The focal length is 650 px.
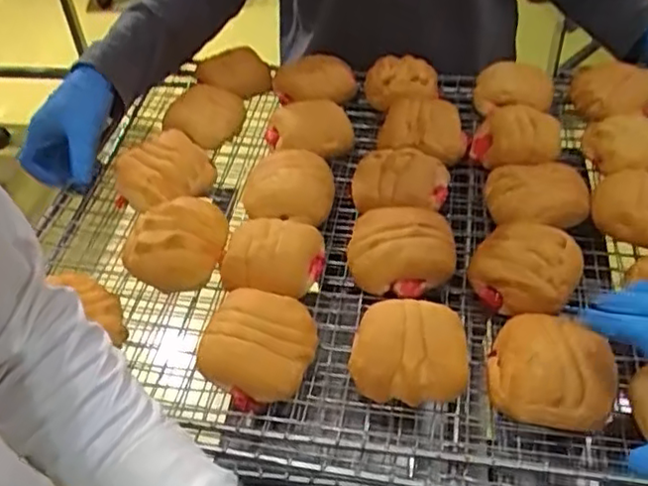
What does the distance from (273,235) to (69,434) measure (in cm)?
26.0

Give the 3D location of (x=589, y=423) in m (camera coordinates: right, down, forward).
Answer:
(0.195, 0.132, 0.482)

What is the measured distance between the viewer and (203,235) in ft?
1.999

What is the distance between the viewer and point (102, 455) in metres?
0.392

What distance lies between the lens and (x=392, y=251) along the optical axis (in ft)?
1.905

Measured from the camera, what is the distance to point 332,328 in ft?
1.924

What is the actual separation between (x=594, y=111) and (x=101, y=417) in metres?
0.621

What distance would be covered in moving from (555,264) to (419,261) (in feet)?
0.376

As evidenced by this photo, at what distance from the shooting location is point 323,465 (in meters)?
0.488

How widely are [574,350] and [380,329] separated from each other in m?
0.146

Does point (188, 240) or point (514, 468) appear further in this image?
point (188, 240)

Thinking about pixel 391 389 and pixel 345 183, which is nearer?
pixel 391 389

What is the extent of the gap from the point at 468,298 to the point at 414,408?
122 mm

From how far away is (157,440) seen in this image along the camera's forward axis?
1.331ft

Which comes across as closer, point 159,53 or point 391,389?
point 391,389

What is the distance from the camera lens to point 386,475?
481mm

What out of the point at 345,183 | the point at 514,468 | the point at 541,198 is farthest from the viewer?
the point at 345,183

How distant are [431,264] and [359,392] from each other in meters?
0.133

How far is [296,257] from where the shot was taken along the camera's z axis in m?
0.577

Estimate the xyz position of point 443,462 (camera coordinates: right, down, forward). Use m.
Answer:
(0.088, 0.162, 0.482)

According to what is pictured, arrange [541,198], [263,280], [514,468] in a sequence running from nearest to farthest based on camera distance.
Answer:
1. [514,468]
2. [263,280]
3. [541,198]

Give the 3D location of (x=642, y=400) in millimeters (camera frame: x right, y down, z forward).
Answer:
(236, 116, 484)

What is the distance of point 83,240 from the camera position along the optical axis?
672 millimetres
